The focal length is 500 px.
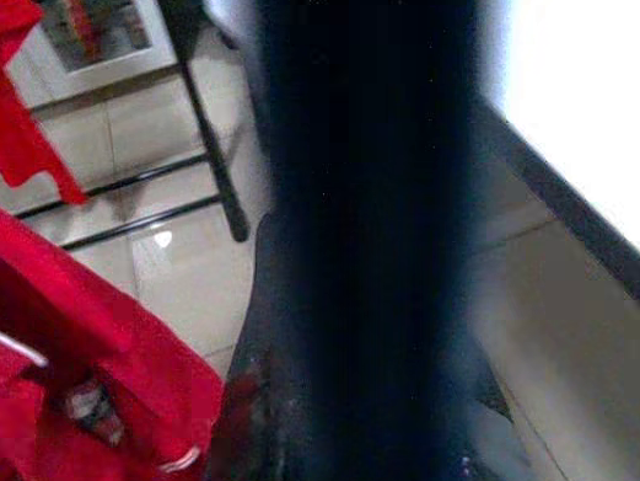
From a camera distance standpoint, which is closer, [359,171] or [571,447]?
[359,171]

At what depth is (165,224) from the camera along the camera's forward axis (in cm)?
95.3

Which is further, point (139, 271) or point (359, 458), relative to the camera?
point (139, 271)

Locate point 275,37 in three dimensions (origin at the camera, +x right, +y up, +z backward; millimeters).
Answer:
(-4, 16, -40)

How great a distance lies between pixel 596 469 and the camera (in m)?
0.677

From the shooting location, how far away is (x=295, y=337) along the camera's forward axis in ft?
0.210

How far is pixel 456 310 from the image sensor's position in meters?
0.059

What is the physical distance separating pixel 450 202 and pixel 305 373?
2.9 centimetres

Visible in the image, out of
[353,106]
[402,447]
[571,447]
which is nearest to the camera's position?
[353,106]

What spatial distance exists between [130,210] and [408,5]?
1015mm

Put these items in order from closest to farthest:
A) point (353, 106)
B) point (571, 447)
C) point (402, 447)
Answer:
point (353, 106)
point (402, 447)
point (571, 447)

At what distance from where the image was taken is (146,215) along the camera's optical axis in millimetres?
968

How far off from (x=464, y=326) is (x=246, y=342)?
0.106 ft

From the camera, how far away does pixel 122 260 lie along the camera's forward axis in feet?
2.979

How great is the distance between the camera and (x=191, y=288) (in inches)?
34.30

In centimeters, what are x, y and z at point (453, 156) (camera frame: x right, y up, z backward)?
(1.2, 0.7, -4.4)

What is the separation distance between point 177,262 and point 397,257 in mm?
894

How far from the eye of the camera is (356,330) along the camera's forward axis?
0.175 feet

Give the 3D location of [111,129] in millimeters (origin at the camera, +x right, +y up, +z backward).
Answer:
(-466, 247, -1096)

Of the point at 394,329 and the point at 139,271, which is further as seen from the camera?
the point at 139,271

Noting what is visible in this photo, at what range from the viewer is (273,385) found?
0.224 ft
